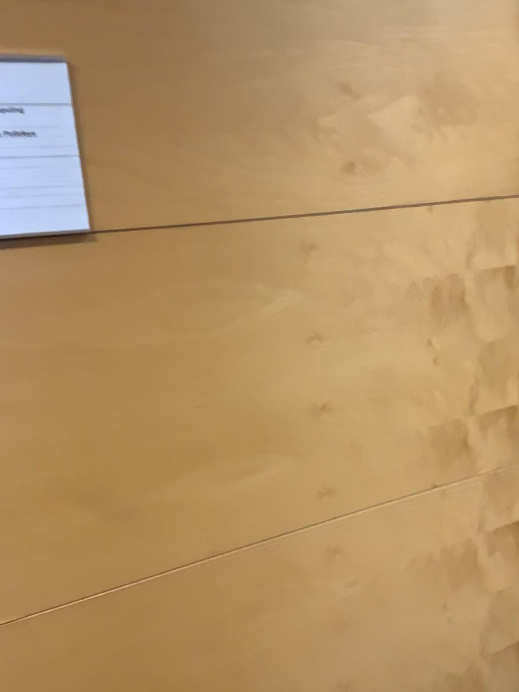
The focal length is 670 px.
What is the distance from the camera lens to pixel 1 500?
0.89m

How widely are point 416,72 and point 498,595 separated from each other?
98 centimetres

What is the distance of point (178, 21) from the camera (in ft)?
2.99

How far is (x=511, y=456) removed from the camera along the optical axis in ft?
4.21

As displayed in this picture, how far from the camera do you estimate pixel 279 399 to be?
1.05 metres

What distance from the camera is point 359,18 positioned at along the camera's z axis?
3.36 ft

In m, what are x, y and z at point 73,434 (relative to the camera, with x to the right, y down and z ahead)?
(-0.25, 0.12, 0.92)

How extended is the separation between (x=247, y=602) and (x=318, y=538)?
0.50 ft

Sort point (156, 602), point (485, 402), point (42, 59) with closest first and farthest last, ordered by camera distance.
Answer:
point (42, 59) < point (156, 602) < point (485, 402)

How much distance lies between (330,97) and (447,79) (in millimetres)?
231

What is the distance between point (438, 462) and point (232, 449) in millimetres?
409

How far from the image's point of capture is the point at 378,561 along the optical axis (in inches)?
46.0

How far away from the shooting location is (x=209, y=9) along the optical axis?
3.04ft

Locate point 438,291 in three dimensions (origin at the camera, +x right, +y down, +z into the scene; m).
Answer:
(0.31, -0.09, 1.16)

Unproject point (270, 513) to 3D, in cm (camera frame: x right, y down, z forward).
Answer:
(2, 27, 107)

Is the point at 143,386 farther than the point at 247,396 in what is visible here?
No

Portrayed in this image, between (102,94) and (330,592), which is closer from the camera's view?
(102,94)

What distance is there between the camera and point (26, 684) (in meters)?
0.93

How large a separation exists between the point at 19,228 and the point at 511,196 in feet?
2.77

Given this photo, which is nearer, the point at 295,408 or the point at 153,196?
the point at 153,196

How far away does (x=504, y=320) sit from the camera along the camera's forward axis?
124cm

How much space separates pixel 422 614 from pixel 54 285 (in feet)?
2.88

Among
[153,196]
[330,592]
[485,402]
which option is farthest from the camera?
[485,402]
